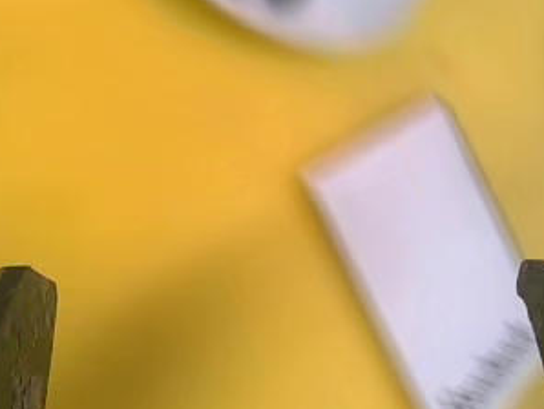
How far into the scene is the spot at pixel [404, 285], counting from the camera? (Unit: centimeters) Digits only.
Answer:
19.6
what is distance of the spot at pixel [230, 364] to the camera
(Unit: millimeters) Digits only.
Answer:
155
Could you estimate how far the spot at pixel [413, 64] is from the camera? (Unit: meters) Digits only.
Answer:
0.225
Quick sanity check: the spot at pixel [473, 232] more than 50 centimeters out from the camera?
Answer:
no
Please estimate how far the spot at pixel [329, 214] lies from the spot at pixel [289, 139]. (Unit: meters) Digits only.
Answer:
0.021
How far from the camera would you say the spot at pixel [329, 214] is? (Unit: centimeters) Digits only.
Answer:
18.4
